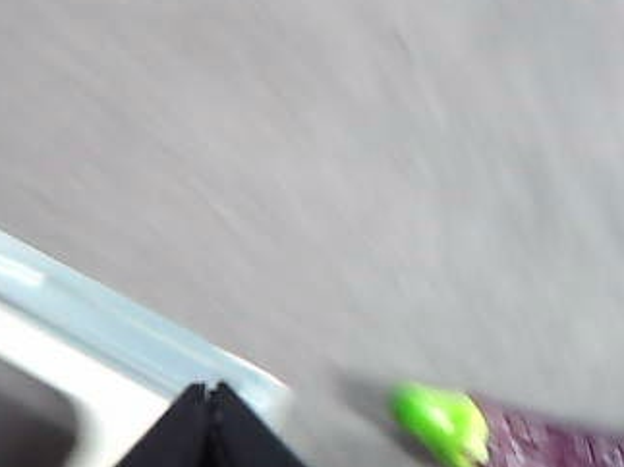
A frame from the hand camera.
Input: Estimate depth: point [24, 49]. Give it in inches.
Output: 12.9 inches
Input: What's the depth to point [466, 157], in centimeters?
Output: 36.7 centimeters
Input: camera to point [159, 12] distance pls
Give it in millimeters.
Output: 354 millimeters
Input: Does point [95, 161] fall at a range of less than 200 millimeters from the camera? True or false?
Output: false
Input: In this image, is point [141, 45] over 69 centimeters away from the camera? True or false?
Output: false
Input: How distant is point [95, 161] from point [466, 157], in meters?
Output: 0.150 meters
